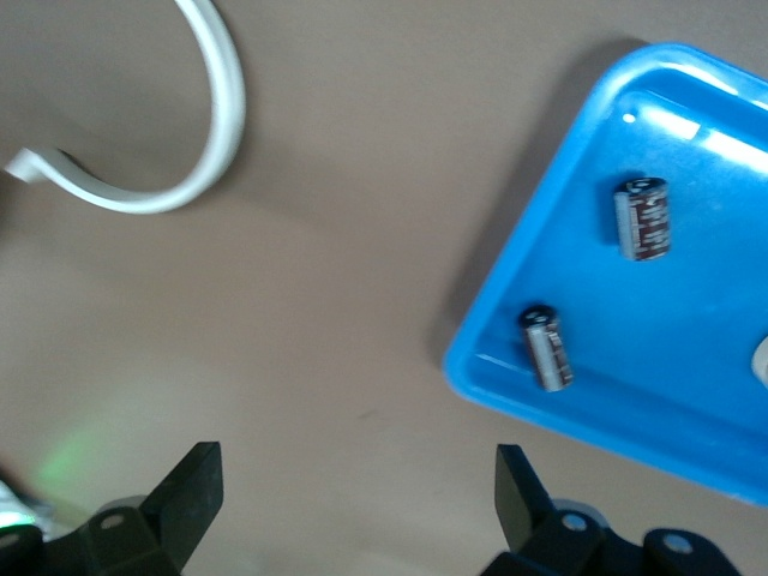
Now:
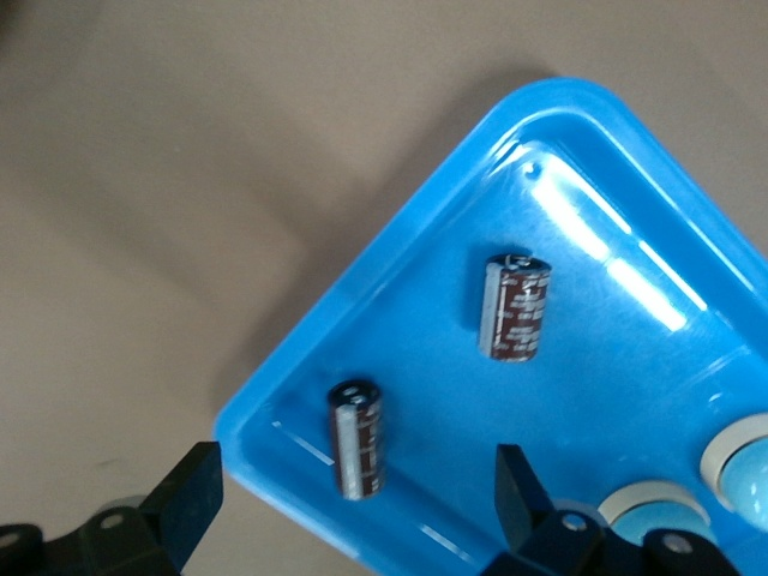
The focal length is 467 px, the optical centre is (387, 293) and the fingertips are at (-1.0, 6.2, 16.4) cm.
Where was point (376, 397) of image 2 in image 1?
[553, 314]
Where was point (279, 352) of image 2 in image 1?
[480, 301]
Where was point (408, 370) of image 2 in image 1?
[571, 287]
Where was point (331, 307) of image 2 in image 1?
[507, 260]
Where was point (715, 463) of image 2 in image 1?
out of view
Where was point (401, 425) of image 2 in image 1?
[574, 330]
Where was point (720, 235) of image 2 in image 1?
out of view
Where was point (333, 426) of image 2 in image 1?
[526, 342]
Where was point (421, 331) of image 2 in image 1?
[574, 256]
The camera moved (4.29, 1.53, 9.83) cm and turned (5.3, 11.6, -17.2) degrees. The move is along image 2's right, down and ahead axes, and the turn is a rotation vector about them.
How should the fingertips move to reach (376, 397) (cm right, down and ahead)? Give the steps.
Match in image 1: (553, 314)
Lens distortion: small
With the camera's turn undone = (553, 314) rotated by (-5.3, -11.6, 17.2) degrees = (436, 388)
Disparity in x = 436 - 376 = 60 px
Pixels from centre = 436 - 387 = 49 px
Depth = (focal length × move right - pixels from centre × move ahead) / disparity = (467 × 4.29 - 49 × 9.83) / 60 = (2003.43 - 481.67) / 60 = 1521.76 / 60 = 25.4 cm
Right of the camera = (x - centre x) × depth / focal length = (376 - 387) × 25.4 / 467 = -0.6 cm
Down from the camera = (y - centre y) × depth / focal length = (397 - 293) × 25.4 / 467 = 5.7 cm
From the fingertips = (right, down, depth) - fingertips = (-0.6, 5.7, 25.4) - (-1.0, 6.2, 16.4) = (0.4, -0.5, 9.0) cm
Is that point where the fingertips would close? no
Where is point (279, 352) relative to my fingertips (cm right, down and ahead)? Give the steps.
Match in image 1: (480, 301)
Lens distortion: small
With the camera's turn undone = (480, 301) rotated by (-5.3, -11.6, 17.2) degrees = (373, 356)
Disparity in x = 373 - 279 = 94 px
Pixels from centre = 373 - 387 = -14 px
Depth = (focal length × move right - pixels from centre × move ahead) / disparity = (467 × 4.29 - (-14) × 9.83) / 94 = (2003.43 - (-137.62)) / 94 = 2141.05 / 94 = 22.8 cm
Right of the camera = (x - centre x) × depth / focal length = (279 - 387) × 22.8 / 467 = -5.3 cm
Down from the camera = (y - centre y) × depth / focal length = (352 - 293) × 22.8 / 467 = 2.9 cm
From the fingertips = (right, down, depth) - fingertips = (-5.3, 2.9, 22.8) - (-1.0, 6.2, 16.4) = (-4.3, -3.3, 6.4) cm
Is that point where the fingertips would close? no
